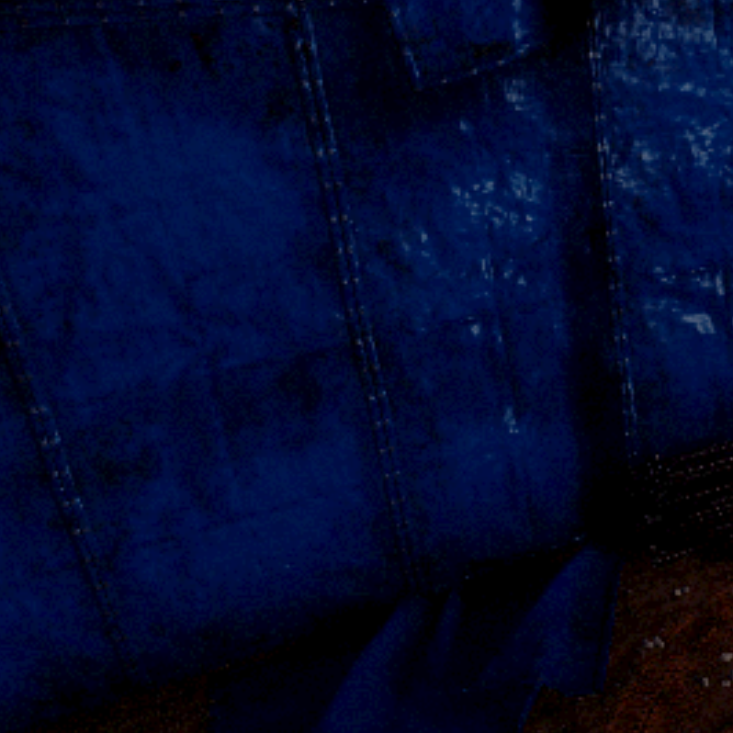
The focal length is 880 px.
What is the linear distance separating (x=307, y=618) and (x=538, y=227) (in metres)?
6.53

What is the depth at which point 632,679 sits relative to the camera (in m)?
9.89

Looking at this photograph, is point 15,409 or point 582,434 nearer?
point 15,409

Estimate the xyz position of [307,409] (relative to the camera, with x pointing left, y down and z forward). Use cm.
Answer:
(70, 66, 1236)

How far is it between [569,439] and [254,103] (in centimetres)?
626

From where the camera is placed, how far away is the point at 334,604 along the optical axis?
1285 cm

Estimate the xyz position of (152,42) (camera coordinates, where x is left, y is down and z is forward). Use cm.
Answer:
(218, -342, 1136)

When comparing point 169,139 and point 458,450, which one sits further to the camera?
point 458,450

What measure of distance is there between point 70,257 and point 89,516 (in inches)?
122

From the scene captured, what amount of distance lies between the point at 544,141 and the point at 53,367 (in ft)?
22.9

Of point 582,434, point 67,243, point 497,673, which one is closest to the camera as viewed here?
point 497,673

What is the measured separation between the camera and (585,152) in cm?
1295

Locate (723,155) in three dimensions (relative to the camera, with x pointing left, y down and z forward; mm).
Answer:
(-5542, -3203, 13581)

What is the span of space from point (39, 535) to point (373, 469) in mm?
4232

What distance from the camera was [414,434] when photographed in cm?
1281

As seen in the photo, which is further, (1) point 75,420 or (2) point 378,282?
(2) point 378,282

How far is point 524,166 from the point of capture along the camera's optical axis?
12732mm

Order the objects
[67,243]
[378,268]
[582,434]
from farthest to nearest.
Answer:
[582,434]
[378,268]
[67,243]

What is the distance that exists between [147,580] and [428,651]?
149 inches

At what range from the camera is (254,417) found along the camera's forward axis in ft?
40.0

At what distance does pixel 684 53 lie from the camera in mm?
13162

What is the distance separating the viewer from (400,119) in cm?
1220

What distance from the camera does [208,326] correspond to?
1189cm
